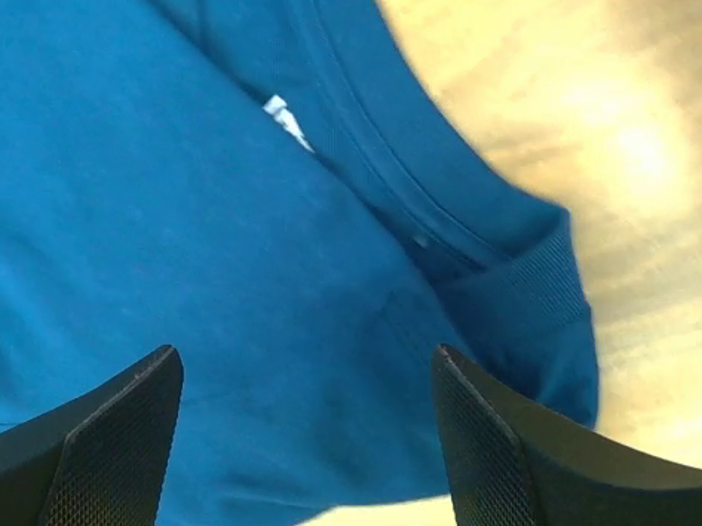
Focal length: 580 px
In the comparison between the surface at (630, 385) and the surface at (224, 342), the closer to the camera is the surface at (630, 385).
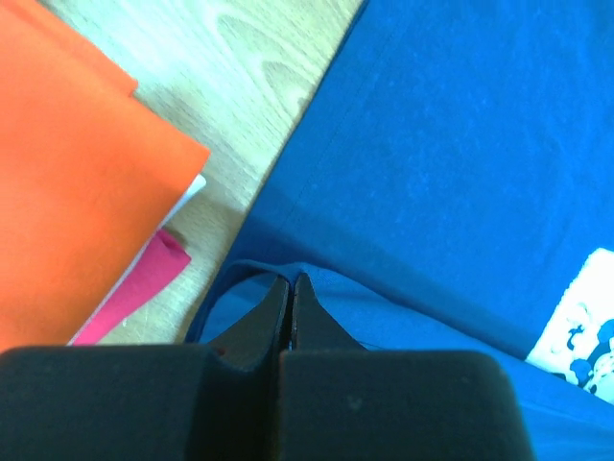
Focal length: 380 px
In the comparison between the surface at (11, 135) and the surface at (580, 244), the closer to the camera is the surface at (11, 135).
